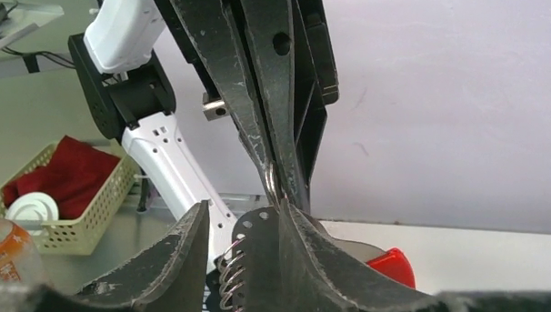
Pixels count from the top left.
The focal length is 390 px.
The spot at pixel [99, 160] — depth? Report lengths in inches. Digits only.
31.6
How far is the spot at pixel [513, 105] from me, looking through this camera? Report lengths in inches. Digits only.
25.2
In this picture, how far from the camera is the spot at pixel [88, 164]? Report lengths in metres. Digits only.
0.791
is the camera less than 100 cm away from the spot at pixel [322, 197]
Yes.
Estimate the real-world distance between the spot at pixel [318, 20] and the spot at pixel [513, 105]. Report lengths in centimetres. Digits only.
56.8
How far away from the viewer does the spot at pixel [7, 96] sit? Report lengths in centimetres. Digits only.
85.1
